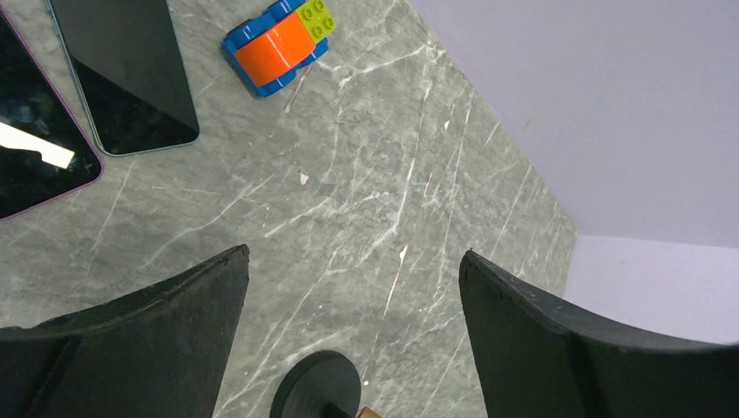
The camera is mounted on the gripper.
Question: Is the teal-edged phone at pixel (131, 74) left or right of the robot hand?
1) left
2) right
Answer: 1

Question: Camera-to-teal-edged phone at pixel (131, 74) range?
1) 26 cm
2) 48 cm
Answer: 1

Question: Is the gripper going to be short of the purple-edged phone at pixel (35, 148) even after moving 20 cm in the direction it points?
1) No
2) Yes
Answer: 1

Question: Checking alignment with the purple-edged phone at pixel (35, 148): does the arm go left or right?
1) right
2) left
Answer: 2

